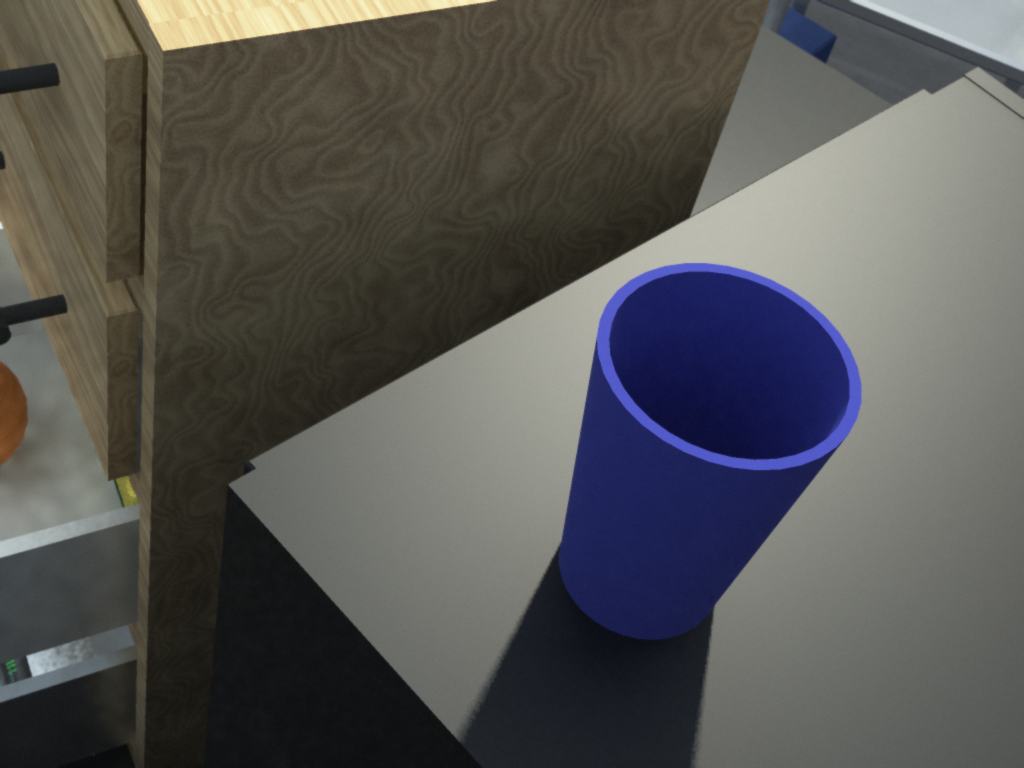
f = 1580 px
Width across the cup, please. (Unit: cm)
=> Around 6.1 cm
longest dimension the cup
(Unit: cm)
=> Around 10.2 cm
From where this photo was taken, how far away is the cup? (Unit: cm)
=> Around 42.7 cm
